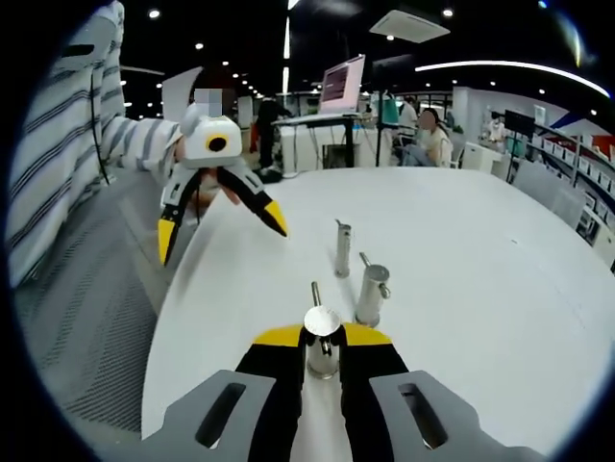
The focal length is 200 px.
<question>pixel x=233, y=206 or pixel x=316, y=395 nearer to camera
Answer in a sentence.</question>
<answer>It's pixel x=316, y=395.</answer>
<question>As seen in the photo, which lies farther from the camera: pixel x=306, y=220 or pixel x=222, y=334? Tell me briefly.</question>
<answer>pixel x=306, y=220</answer>
<question>Out of pixel x=162, y=114 and pixel x=452, y=204, which one is the farther away? Tell me briefly.</question>
<answer>Looks like pixel x=162, y=114.</answer>
<question>distance between pixel x=233, y=206 and pixel x=306, y=220? (Unit: centimetres) Answer in a sentence.</question>
<answer>I'd say 18.2 cm.</answer>
<question>how far away is pixel x=452, y=204 from pixel x=162, y=114
(Unit: centimetres) Tell me briefly.</question>
<answer>Straight line: 489.7 cm.</answer>
<question>How far is pixel x=363, y=203 from where the picture was taken? (Unit: centimetres) Answer in a sentence.</question>
<answer>Its depth is about 39.8 cm.</answer>
